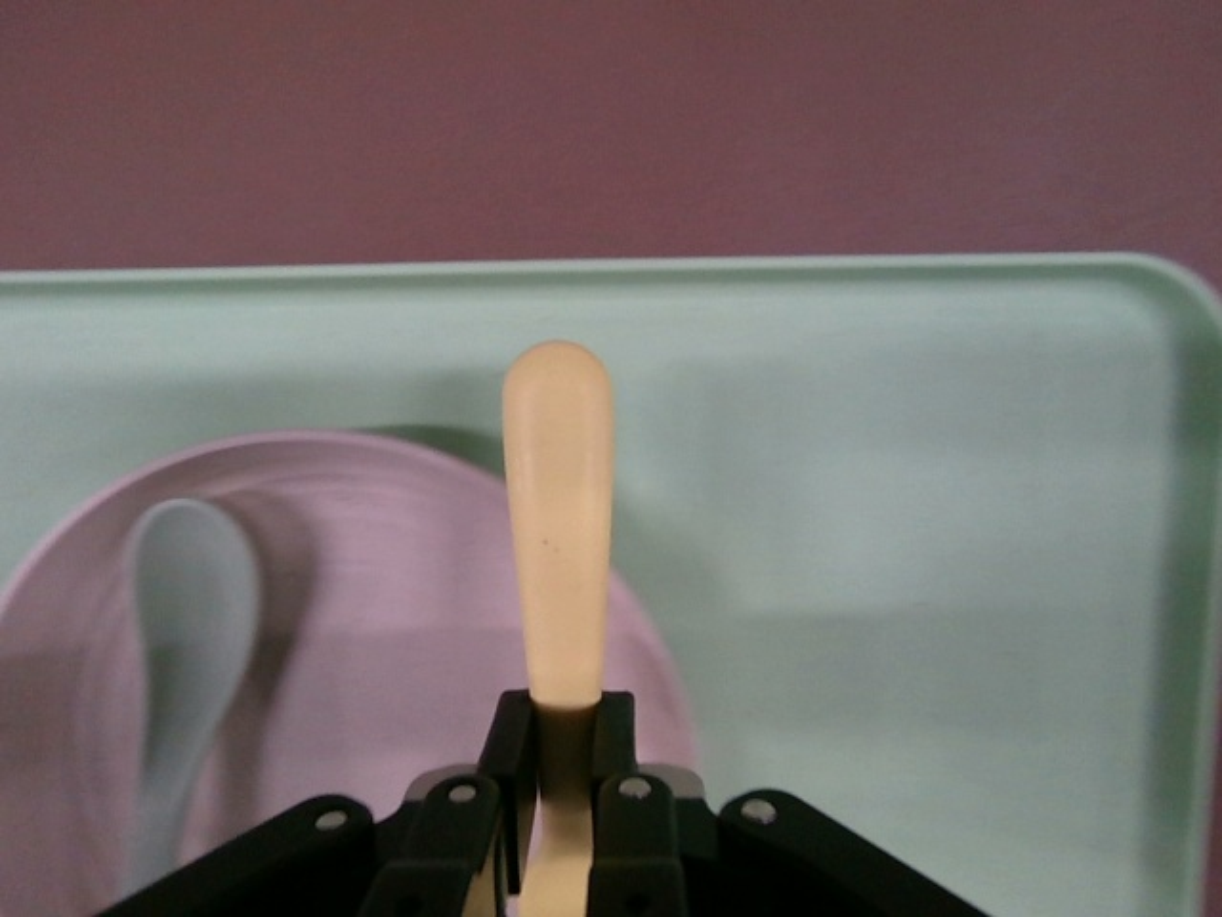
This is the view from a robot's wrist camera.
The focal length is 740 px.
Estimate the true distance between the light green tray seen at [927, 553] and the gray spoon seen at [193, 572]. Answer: Straight line: 20.5 cm.
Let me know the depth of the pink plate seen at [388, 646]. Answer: Looks like 21.3 cm.
